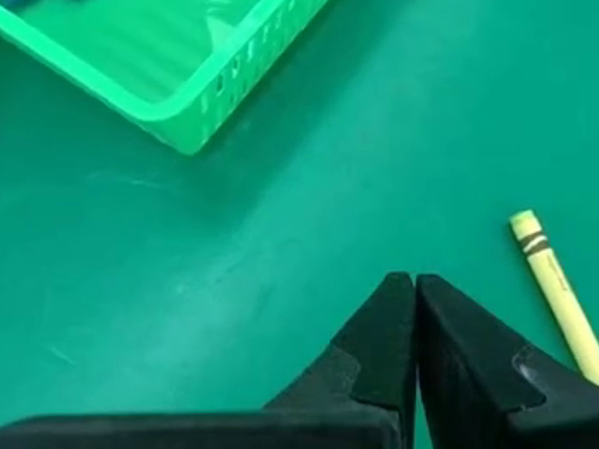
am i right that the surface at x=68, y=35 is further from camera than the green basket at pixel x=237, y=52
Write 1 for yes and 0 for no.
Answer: 1
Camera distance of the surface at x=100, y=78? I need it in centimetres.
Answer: That's 13.4 centimetres.
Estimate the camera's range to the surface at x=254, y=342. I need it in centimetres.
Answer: Estimated at 17.8 centimetres.
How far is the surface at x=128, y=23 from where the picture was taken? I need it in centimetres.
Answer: The depth is 20.3 centimetres.
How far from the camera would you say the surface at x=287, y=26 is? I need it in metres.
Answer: I'd estimate 0.177 metres.
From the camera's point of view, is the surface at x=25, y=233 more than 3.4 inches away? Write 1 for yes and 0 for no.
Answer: 1
